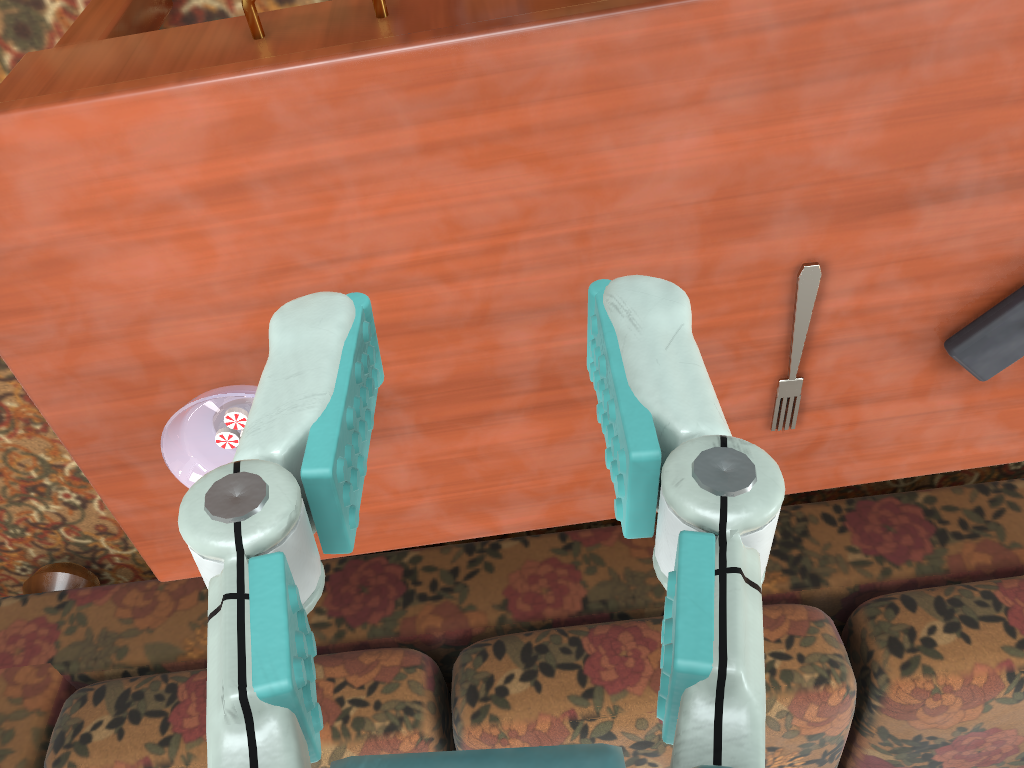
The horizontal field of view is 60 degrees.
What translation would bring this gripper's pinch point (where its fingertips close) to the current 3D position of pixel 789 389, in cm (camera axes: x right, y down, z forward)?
(24.5, 0.6, 65.8)

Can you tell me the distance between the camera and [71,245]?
2.103 ft

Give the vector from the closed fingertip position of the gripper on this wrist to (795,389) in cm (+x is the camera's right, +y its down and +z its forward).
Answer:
(25.1, 0.6, 65.8)

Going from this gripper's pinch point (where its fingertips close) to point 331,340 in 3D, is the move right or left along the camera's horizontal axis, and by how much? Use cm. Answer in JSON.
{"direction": "left", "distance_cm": 1.9}

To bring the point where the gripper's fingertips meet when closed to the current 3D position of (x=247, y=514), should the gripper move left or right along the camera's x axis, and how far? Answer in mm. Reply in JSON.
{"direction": "left", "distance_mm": 23}

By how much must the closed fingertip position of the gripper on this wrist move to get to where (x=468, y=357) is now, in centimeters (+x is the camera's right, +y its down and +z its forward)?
(-3.2, -2.1, 61.5)

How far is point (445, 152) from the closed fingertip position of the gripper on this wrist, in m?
0.517

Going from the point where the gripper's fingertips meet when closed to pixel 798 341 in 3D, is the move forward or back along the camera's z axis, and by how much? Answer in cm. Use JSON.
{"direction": "forward", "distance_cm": 62.0}

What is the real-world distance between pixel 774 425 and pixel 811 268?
0.172 m

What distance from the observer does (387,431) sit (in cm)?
78.7

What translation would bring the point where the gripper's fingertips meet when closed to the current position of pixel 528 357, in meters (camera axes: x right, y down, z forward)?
(0.018, -0.021, 0.619)

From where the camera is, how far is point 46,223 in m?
0.628

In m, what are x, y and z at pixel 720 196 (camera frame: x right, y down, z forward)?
(0.151, -0.136, 0.648)

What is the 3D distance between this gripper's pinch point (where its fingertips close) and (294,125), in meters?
0.519

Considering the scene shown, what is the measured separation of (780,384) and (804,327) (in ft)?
0.210

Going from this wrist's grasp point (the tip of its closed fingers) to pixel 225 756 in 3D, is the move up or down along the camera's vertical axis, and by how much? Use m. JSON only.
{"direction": "down", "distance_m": 0.034}

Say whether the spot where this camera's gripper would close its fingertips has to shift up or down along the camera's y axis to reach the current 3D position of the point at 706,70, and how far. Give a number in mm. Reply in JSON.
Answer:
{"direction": "up", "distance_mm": 203}

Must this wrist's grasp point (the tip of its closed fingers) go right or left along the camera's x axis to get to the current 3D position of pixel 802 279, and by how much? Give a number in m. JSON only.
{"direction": "right", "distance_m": 0.230}

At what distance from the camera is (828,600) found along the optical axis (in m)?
1.301
